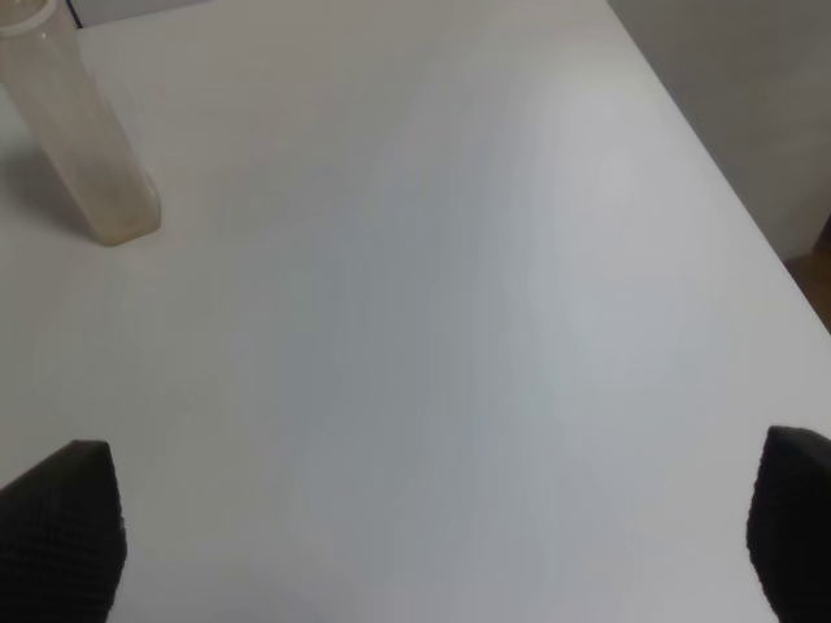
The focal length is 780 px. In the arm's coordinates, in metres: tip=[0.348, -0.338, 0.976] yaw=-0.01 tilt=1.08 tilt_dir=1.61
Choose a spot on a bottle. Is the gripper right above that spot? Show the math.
Bottle: pixel (78, 144)
Spot straight below the gripper: below the image
Error right in the image ≈ -0.200 m
Error up in the image ≈ 0.298 m
Image right, in the arm's axes = (cos(yaw), sin(yaw)) = (cos(-0.01), sin(-0.01)) = (1.000, -0.010)
Image up, in the arm's axes = (-sin(yaw), cos(yaw)) = (0.010, 1.000)
Move = error right * image right + error up * image up = -0.200 * (1.000, -0.010) + 0.298 * (0.010, 1.000) = (-0.197, 0.300) m
Goal = tip + move = (0.348, -0.338) + (-0.197, 0.300) = (0.151, -0.038) m
Distance to move = sqrt((-0.197)^2 + 0.300^2) = 0.359 m
Lined up (within 0.02 m)? 0.359 >= 0.02, so no
